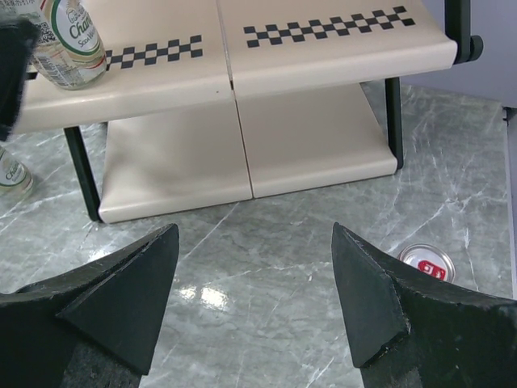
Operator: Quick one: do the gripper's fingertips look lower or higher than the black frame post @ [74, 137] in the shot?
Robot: Lower
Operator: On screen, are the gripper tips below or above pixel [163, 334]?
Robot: Above
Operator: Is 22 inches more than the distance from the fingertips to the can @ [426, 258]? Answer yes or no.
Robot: Yes
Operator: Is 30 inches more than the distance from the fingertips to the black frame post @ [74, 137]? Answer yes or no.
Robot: Yes
